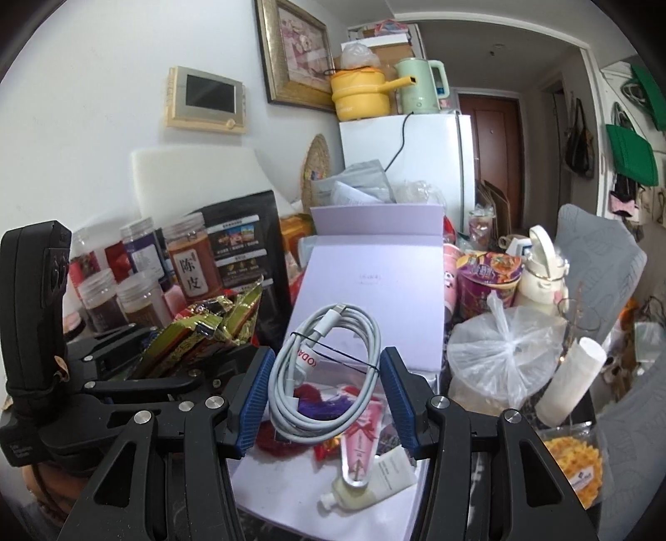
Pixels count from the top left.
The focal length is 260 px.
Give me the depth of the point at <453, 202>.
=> 83.5 cm
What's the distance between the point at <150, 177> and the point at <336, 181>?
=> 40.1 cm
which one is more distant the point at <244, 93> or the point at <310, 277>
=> the point at <244, 93>
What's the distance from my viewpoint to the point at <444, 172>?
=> 79.8 cm
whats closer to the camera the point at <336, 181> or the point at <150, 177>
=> the point at <150, 177>
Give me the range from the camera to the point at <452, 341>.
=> 28.6 cm
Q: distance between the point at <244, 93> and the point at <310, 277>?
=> 53.5 cm
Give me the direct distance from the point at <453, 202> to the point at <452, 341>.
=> 73.4 cm
